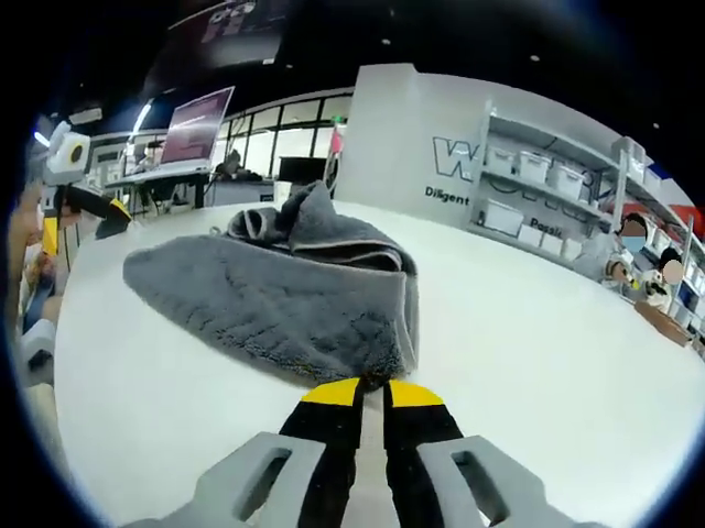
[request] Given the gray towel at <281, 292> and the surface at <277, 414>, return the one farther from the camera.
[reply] The gray towel at <281, 292>.
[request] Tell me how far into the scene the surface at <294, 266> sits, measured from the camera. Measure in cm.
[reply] 22.5 cm.
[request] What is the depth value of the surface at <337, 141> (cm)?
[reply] 242.3 cm.
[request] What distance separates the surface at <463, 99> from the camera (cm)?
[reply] 196.6 cm.
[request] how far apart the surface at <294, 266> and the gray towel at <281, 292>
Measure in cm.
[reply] 4.3 cm.
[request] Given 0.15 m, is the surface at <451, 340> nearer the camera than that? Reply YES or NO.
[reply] NO.
